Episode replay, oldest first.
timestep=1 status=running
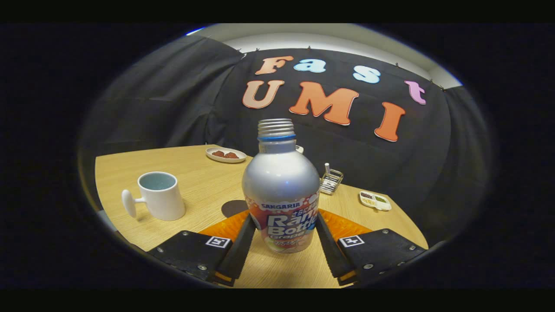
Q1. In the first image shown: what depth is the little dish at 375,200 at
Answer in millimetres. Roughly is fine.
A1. 489

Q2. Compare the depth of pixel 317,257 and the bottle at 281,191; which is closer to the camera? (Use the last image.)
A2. bottle at 281,191

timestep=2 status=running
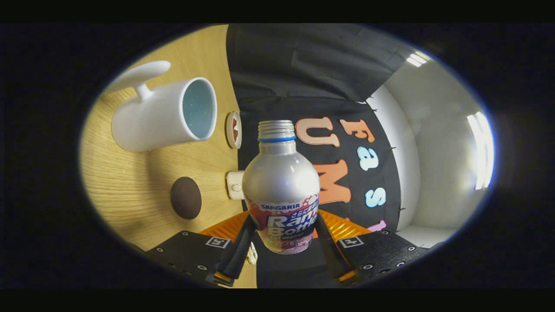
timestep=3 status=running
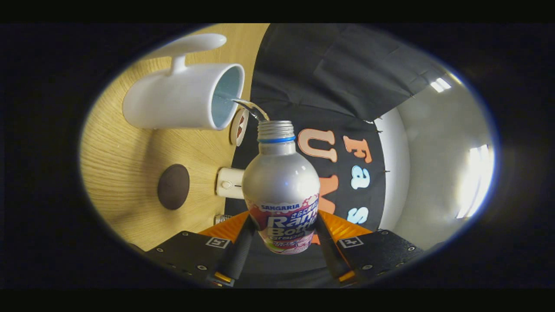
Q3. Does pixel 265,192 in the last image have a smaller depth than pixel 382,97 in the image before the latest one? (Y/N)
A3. Y

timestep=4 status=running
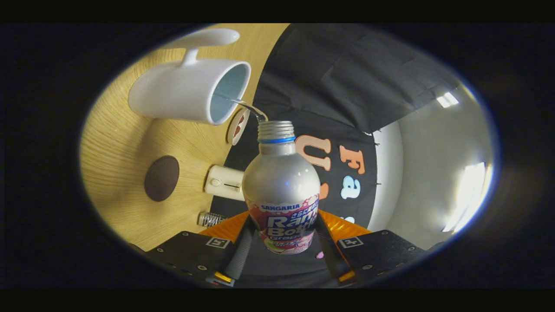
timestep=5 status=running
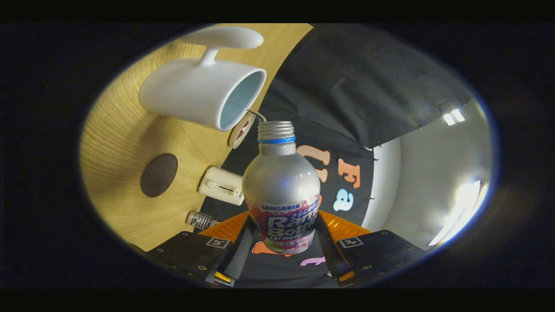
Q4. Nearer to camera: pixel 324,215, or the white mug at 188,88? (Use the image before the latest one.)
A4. white mug at 188,88

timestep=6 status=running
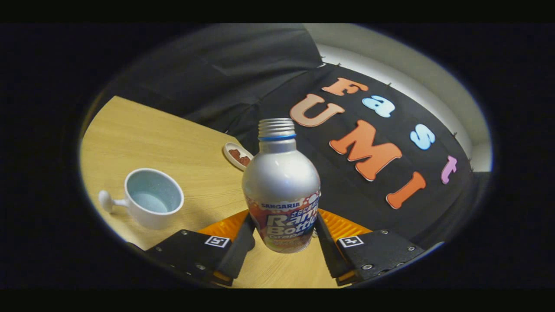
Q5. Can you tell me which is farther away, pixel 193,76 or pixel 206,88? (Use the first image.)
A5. pixel 206,88

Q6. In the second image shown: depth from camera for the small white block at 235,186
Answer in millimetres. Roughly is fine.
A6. 486

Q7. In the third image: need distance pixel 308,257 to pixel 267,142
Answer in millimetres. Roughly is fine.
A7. 1009

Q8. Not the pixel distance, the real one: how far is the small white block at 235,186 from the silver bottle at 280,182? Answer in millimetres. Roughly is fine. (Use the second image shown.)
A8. 434

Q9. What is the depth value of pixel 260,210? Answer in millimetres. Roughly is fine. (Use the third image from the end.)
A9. 99

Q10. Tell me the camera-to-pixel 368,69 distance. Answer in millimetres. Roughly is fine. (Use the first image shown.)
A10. 561

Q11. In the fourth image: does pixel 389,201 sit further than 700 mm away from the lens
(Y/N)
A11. Y

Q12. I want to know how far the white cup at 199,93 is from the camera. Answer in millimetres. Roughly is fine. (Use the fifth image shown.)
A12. 70

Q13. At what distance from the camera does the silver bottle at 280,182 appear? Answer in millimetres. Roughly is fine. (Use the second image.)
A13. 92

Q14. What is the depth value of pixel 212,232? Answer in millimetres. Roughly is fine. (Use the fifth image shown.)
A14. 92

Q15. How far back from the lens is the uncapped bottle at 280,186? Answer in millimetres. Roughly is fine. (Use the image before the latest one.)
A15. 91

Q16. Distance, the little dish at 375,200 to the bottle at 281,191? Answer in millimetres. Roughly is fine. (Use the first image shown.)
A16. 589

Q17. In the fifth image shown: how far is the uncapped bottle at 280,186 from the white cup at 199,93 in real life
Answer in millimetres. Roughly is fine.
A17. 89

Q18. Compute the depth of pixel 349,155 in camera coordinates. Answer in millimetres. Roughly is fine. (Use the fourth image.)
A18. 1007

